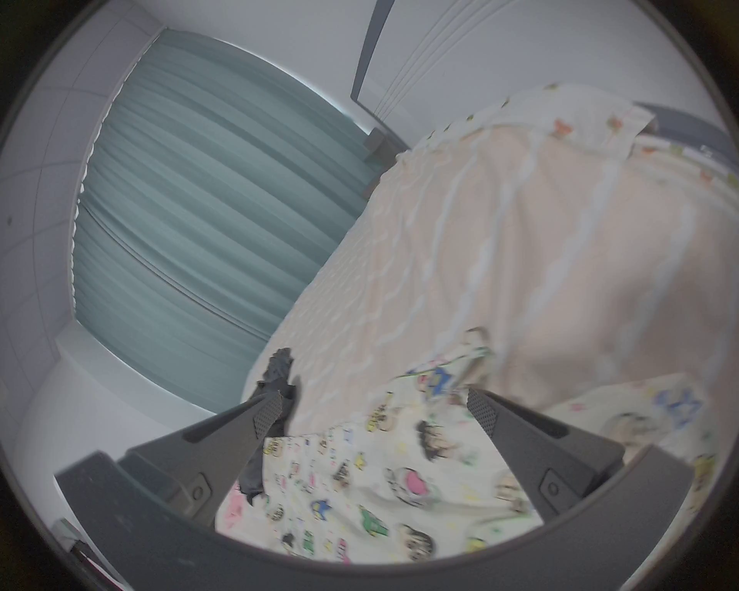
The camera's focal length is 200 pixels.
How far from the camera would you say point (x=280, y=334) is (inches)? 43.0 in
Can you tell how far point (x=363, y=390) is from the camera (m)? 0.286 m
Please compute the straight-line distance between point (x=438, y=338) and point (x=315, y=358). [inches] 15.2 in
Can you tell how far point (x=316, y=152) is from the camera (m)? 1.114 m
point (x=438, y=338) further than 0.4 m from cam no
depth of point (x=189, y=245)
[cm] 111.5 cm
